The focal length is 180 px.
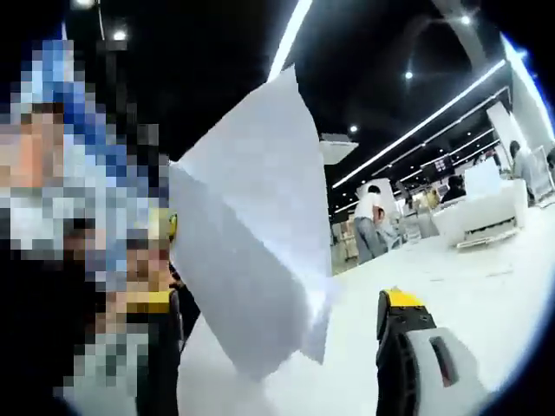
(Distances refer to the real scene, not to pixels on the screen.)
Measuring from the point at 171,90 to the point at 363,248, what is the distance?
3.578 meters

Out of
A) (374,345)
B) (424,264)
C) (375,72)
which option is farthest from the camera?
(375,72)

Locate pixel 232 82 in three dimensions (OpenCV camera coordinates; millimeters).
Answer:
(-583, -1639, 1862)

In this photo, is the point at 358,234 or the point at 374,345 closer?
the point at 374,345

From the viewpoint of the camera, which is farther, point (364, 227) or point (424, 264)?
point (364, 227)

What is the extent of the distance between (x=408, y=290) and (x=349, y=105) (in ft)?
10.033

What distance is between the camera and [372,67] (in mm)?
1705

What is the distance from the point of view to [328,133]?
3101 mm

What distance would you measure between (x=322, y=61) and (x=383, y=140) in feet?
8.813

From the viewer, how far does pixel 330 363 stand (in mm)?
178

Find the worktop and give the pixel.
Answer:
[485, 286]

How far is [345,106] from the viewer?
2.535 metres

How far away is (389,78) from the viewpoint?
6.081 ft

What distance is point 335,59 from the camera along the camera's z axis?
164.4 centimetres

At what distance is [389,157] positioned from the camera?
14.468ft

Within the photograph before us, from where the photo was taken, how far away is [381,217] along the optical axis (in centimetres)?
267.3

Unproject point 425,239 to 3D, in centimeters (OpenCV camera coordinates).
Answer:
(85.2, 16.8, 79.4)

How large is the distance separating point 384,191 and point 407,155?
5.257ft
